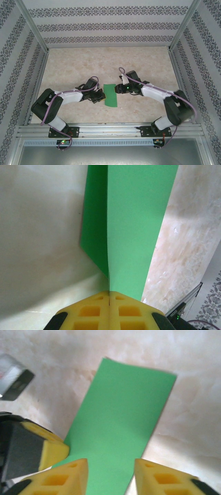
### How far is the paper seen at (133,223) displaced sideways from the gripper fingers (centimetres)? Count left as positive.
-2.1

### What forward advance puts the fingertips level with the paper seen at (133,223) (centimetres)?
4.7

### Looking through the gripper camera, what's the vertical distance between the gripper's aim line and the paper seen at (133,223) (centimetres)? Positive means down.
-4.0

